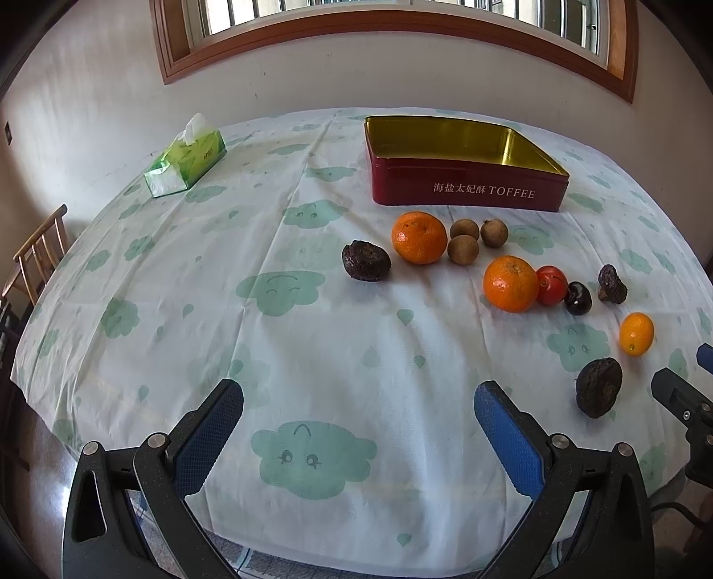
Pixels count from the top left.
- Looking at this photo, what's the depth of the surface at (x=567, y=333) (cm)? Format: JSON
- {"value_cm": 16.2}
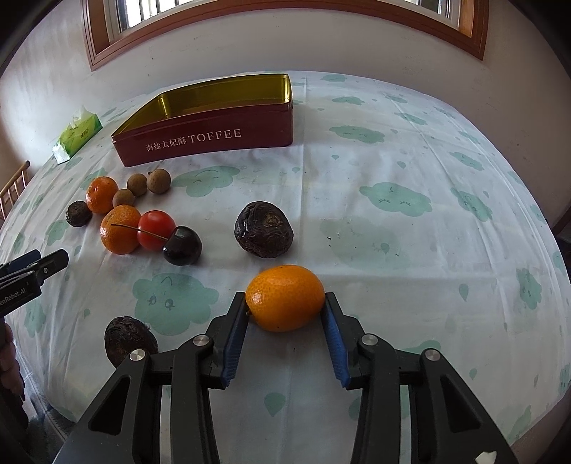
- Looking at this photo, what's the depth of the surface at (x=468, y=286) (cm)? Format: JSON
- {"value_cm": 12.5}
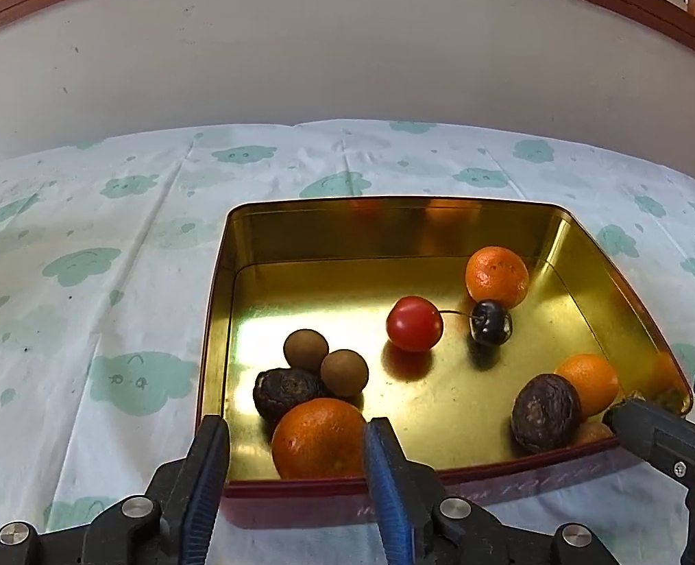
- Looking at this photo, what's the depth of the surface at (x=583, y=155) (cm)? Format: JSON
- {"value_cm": 48.4}
